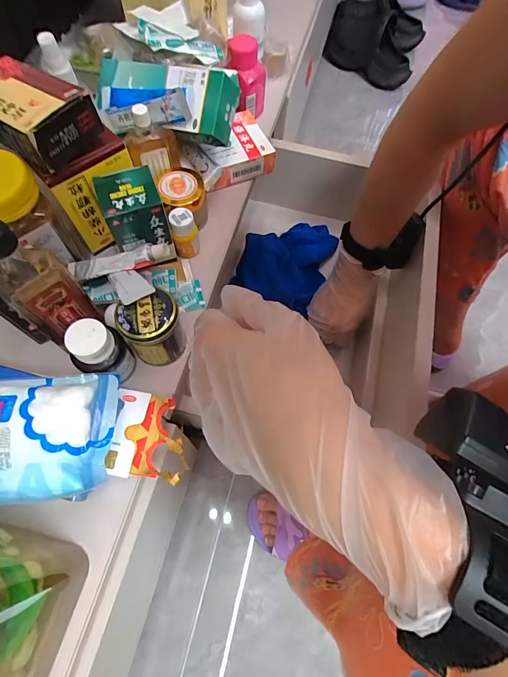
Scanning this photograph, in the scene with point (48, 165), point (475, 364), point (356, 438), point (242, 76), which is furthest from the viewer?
point (475, 364)

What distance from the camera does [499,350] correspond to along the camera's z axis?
30.00 inches

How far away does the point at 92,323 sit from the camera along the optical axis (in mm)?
281

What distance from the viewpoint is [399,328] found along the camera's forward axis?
1.567 feet

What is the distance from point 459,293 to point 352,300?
18.4 centimetres

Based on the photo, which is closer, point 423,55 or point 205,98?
point 205,98

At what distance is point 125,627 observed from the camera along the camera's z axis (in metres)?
0.451

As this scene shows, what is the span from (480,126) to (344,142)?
2.705 ft

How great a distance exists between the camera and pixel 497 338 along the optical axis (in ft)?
2.539

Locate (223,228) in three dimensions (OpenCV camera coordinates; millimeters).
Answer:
(-37, -132, 430)

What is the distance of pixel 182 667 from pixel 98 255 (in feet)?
1.947

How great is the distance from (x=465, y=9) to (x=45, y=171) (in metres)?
1.670

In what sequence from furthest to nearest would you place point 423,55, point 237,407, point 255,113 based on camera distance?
point 423,55
point 255,113
point 237,407

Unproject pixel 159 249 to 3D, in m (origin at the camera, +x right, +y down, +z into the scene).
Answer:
(-0.085, -0.080, 0.320)

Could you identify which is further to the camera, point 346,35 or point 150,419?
point 346,35

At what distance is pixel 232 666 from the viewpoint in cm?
51.7

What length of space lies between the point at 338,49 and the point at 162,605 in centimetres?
137.9

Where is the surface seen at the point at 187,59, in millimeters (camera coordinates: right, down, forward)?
(-70, -292, 374)

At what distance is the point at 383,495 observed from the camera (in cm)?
12.3

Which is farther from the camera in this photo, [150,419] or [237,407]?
[150,419]

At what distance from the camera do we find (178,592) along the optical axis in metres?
0.561

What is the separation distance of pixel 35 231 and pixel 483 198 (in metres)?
0.492

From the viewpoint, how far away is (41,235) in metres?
0.312
